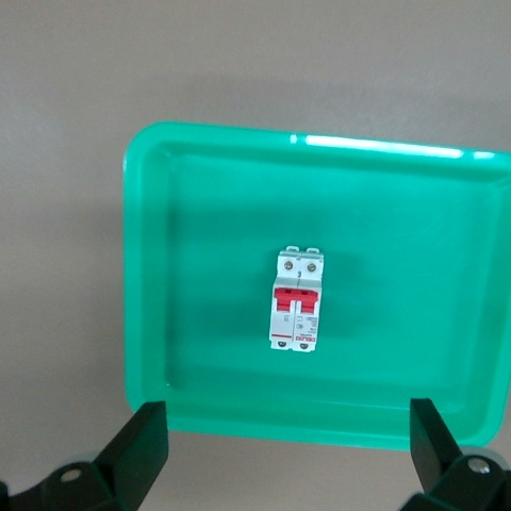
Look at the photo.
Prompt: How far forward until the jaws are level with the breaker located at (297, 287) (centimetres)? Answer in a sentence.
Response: The approach-axis offset between the TCP and the breaker located at (297, 287) is 13.7 cm.

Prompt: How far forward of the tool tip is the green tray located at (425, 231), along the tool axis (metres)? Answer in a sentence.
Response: In the gripper's forward direction, the gap from the tips to the green tray located at (425, 231) measures 0.193 m.

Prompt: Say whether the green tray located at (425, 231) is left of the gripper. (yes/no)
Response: no

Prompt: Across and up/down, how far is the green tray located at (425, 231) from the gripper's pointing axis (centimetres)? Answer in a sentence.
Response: The in-plane displacement from the gripper axis to the green tray located at (425, 231) amounts to 10.6 cm to the right and 5.9 cm up.

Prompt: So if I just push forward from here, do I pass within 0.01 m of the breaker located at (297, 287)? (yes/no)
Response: no

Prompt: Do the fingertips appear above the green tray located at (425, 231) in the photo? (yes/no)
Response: No.

